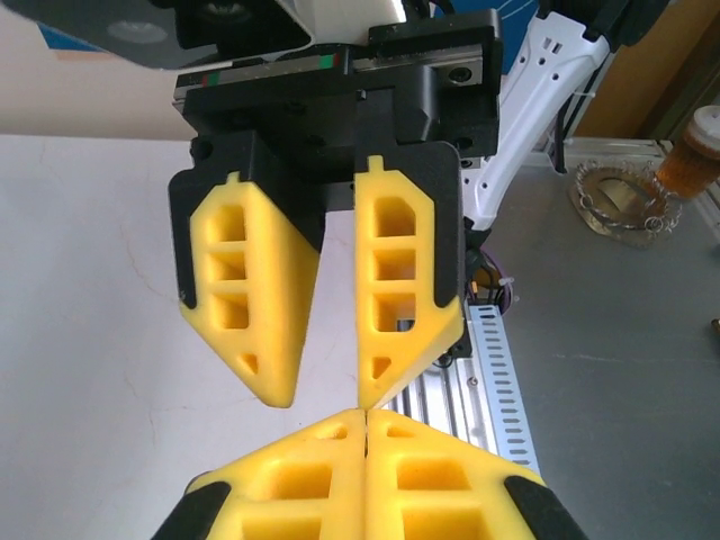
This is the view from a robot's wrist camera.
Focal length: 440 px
Input: What depth does the camera see point (87,394) at, in m? Number only.
Output: 0.464
Input: how far between point (227,398) and point (322,369)
I need it in m. Number only.
Output: 0.106
Input: What's the distance from my viewpoint to point (227,398), in m? Number only.
Output: 0.473
Input: Point (611,191) farther than point (322,369) by, in m? Number only.
Output: 0.214
Input: In terms of distance to the camera, which is greater: point (28,313) or point (435,38)?
Output: point (28,313)
Input: Camera-to-point (527,149) range, in m? Number only.
Output: 0.417
